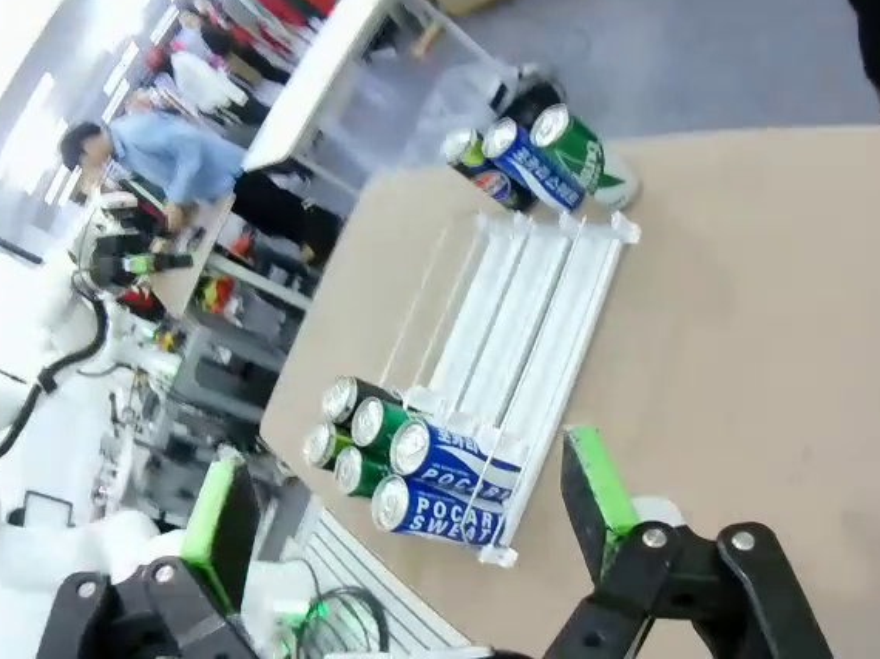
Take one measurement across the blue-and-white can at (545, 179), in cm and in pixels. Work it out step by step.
Real size ≈ 14.3 cm
Endpoints: (488, 129), (578, 208)
Size in the image = √((578 − 488)² + (208 − 129)²) = 120 px
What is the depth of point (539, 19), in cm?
272.5
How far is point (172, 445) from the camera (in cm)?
264.8
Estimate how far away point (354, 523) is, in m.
0.738
